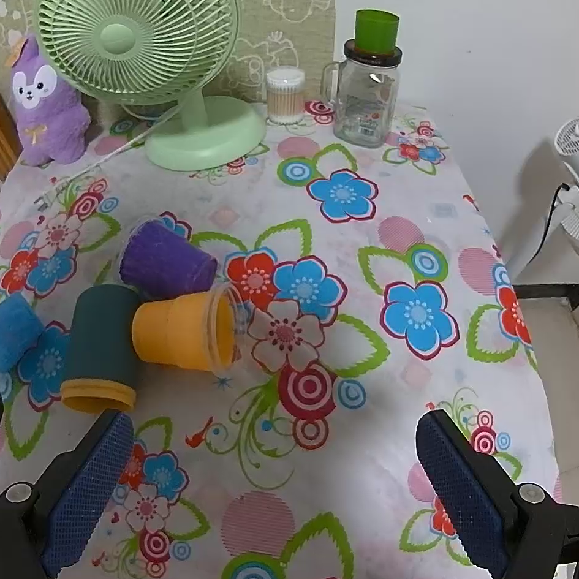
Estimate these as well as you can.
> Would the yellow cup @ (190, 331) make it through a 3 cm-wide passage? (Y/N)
N.
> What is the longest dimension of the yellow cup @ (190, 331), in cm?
Approx. 9.4 cm.
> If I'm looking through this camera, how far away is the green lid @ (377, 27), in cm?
Approx. 33.1 cm.
